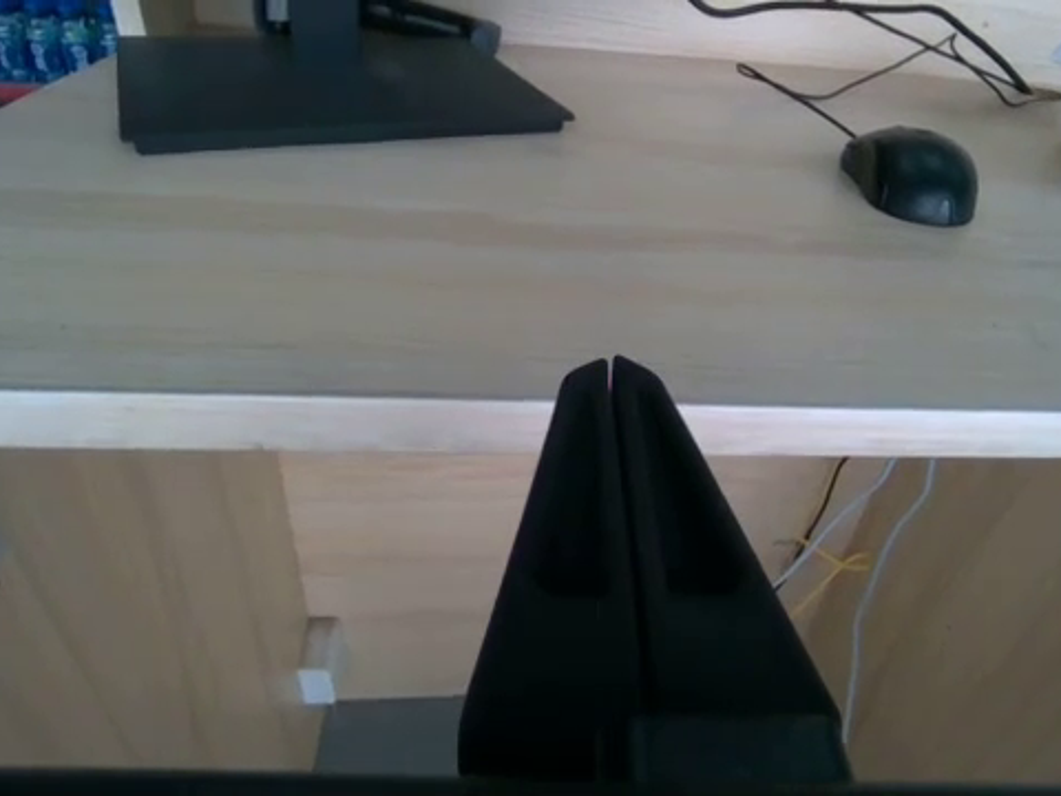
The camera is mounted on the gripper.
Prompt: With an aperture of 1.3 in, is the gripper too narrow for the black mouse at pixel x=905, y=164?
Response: Yes.

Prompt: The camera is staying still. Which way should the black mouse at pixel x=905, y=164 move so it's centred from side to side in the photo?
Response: left

